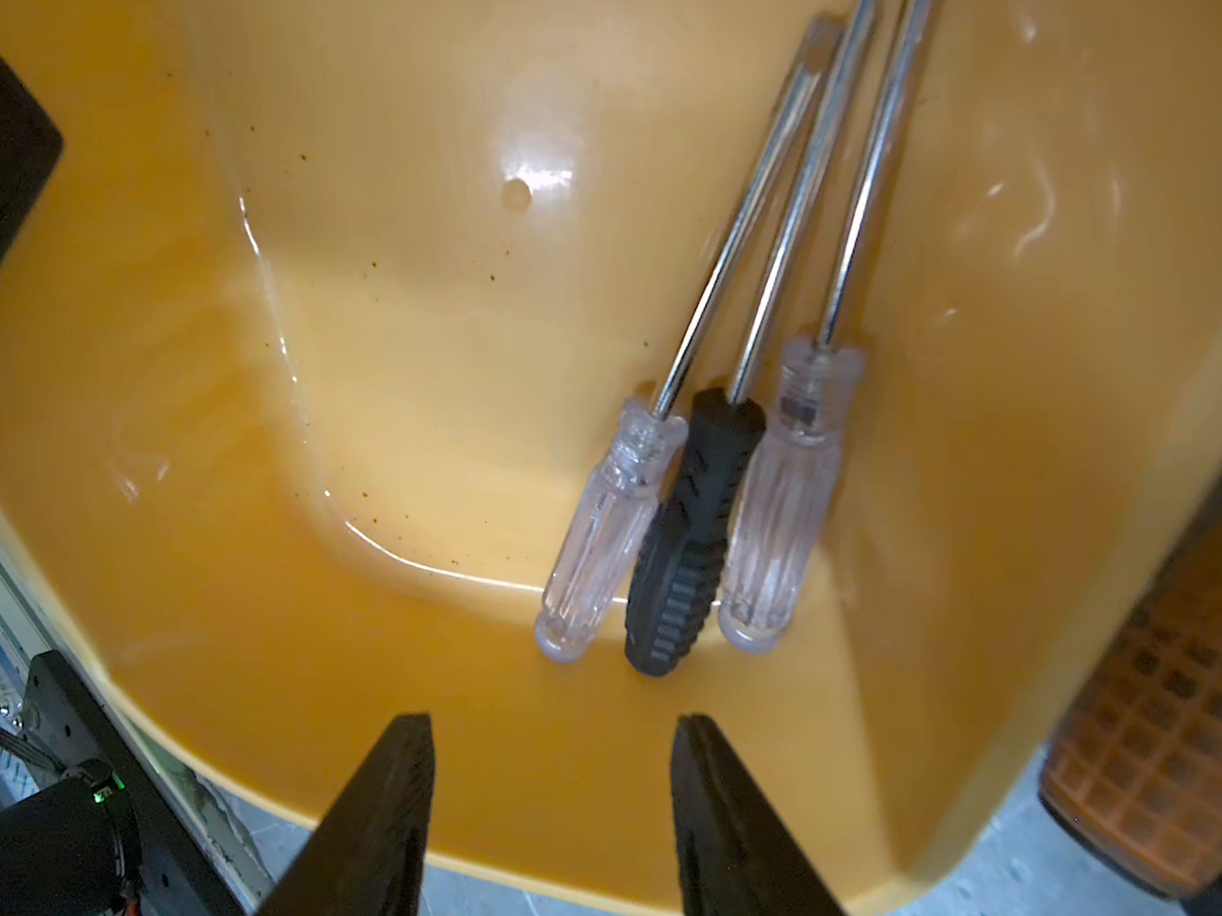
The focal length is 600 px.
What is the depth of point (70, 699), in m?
0.316
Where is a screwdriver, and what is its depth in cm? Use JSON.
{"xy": [619, 499], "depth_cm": 14.3}
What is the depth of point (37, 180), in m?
0.098
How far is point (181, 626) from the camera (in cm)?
13.6
